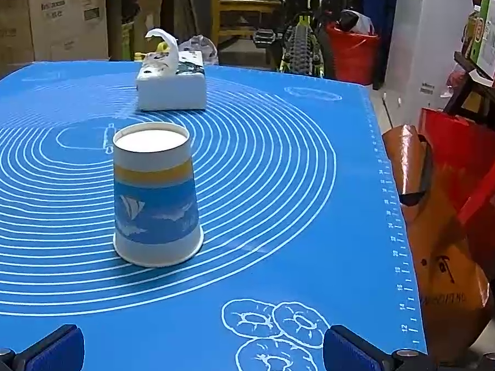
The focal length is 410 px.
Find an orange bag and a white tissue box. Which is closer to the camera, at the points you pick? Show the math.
Orange bag: pixel (453, 287), depth ≈ 61.5 cm
White tissue box: pixel (160, 91), depth ≈ 49.7 cm
Compare the depths: 49.7 < 61.5
Answer: white tissue box
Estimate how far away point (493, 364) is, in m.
0.08
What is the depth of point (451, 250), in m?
0.66
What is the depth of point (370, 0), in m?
1.97
